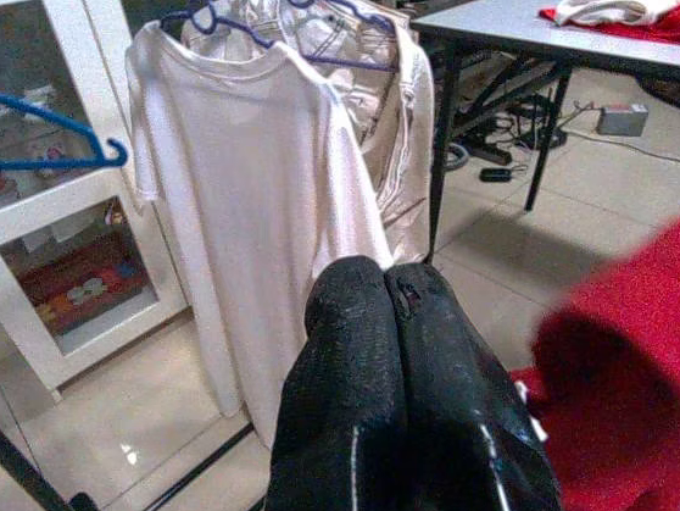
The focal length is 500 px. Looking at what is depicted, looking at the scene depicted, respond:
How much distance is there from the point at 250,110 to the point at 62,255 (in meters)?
0.726

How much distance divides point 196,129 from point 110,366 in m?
0.818

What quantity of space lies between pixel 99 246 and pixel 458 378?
45.87 inches

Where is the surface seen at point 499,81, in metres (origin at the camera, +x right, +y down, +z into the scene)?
(0.334, -0.365, 1.020)

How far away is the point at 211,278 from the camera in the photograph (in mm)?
785

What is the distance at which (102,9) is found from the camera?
826 mm

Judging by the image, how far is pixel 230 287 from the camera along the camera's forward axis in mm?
760

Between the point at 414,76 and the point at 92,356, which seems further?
the point at 92,356

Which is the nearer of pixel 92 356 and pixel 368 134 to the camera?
pixel 368 134

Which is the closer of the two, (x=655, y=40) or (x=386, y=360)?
(x=386, y=360)

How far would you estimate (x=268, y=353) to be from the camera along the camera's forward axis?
0.831 metres

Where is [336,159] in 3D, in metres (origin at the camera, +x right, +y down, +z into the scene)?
(-0.003, -0.098, 0.503)

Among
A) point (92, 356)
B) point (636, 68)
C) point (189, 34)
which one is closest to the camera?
point (189, 34)

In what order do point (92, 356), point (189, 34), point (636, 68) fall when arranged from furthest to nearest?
point (92, 356), point (636, 68), point (189, 34)

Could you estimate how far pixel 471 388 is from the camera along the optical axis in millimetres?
62

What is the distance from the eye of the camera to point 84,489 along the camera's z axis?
955 millimetres

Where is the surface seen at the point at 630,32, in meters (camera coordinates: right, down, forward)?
(0.466, -0.358, 0.775)

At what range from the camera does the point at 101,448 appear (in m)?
1.022

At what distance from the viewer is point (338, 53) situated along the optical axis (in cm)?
63.6

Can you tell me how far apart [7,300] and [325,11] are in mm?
793

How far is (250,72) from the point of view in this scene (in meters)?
0.506

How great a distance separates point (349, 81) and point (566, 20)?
43.4 cm
